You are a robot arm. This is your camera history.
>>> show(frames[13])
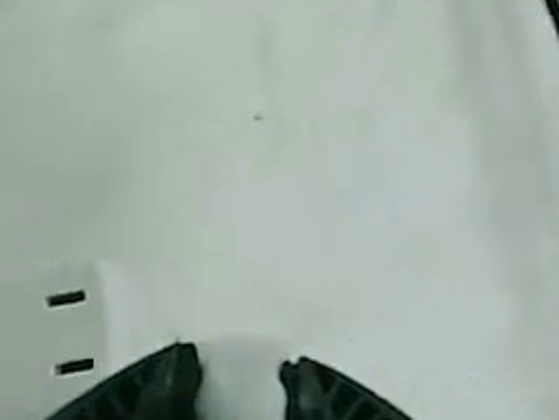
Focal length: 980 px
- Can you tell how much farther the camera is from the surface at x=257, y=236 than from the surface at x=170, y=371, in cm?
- From the camera, the surface at x=257, y=236 is more distant than the surface at x=170, y=371 by 7.8 centimeters.
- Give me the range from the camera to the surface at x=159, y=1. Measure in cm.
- The distance from the camera to the surface at x=159, y=1 is 21.0 centimeters.
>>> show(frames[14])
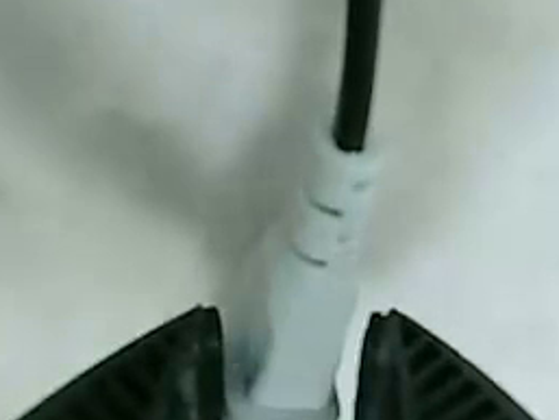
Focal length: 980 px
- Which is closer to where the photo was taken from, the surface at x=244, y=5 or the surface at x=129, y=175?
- When the surface at x=244, y=5 and the surface at x=129, y=175 are compared by distance to the camera, the closer is the surface at x=244, y=5.
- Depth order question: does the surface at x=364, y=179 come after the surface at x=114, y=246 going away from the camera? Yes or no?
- no
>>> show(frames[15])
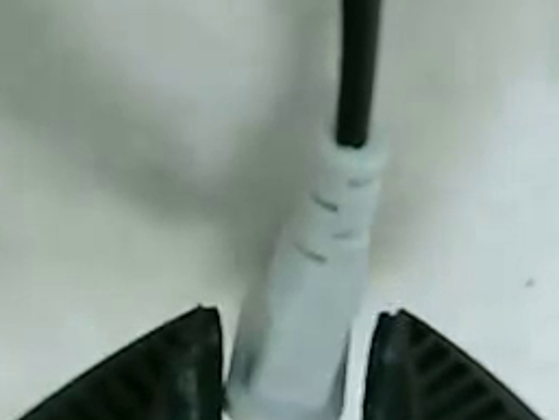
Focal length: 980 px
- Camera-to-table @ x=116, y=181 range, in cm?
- The camera depth at the table @ x=116, y=181 is 12.3 centimeters.
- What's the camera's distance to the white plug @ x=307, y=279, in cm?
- The white plug @ x=307, y=279 appears at a camera distance of 11.5 centimeters.
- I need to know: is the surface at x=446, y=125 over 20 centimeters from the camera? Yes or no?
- no
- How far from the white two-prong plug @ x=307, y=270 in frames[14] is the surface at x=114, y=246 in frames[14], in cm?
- Measured in 3D, the distance from the surface at x=114, y=246 in frames[14] to the white two-prong plug @ x=307, y=270 in frames[14] is 3.2 centimeters.
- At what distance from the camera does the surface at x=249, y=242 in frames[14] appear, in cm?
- The image puts the surface at x=249, y=242 in frames[14] at a depth of 12.8 centimeters.
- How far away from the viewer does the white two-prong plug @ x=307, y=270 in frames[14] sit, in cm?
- The camera is separated from the white two-prong plug @ x=307, y=270 in frames[14] by 11.4 centimeters.
